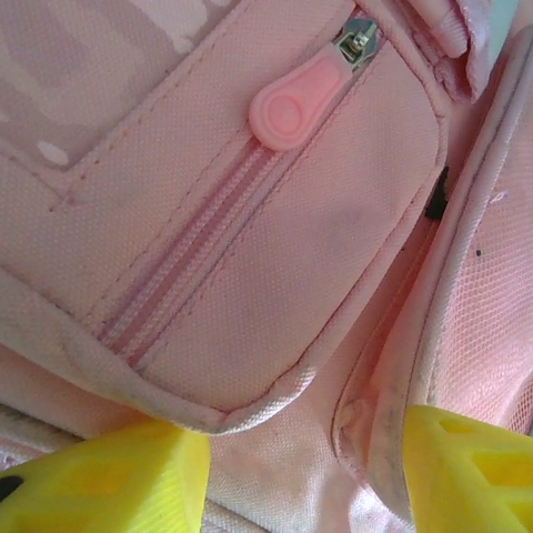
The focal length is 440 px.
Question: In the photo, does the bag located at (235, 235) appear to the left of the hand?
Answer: Yes.

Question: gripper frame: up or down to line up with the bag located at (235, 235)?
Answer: Up.

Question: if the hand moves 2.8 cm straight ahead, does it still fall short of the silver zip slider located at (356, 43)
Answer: Yes.

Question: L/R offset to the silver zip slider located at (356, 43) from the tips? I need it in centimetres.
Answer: Right: 1.1 cm.

